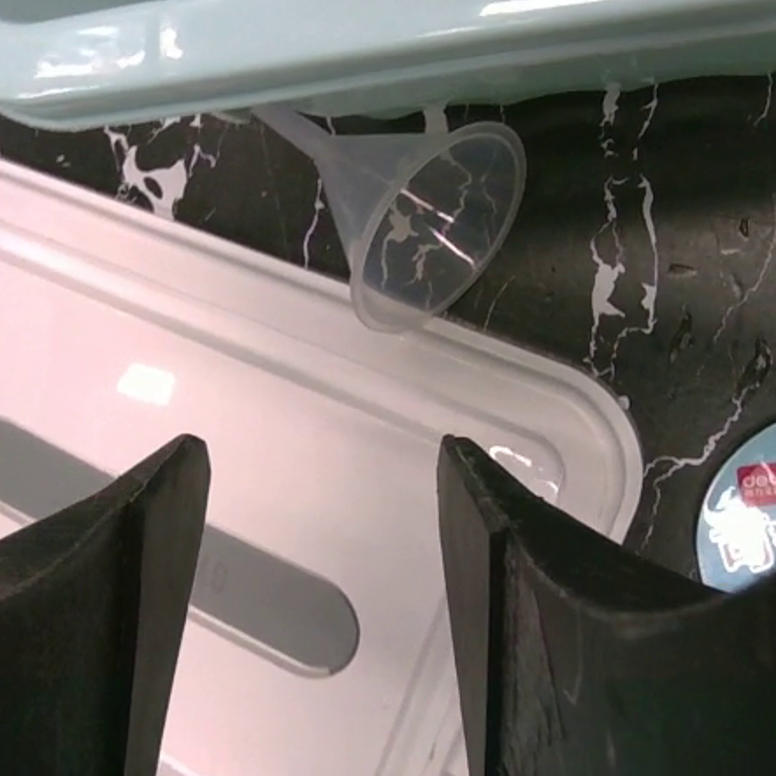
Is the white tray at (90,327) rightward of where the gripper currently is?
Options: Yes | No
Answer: No
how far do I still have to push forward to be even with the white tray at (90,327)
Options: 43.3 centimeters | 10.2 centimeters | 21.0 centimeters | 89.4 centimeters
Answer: 10.2 centimeters
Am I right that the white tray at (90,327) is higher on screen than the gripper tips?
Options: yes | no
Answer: yes
